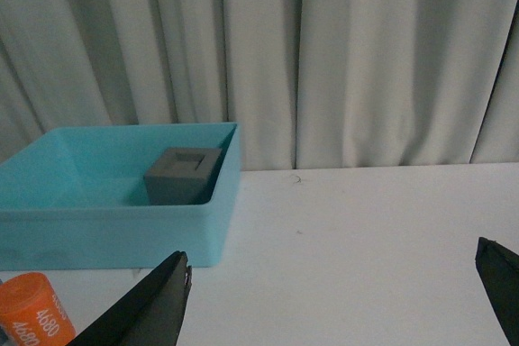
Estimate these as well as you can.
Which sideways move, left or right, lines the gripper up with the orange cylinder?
left
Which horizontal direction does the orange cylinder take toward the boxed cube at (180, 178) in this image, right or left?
right
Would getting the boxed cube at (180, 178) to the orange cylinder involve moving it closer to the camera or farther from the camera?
closer
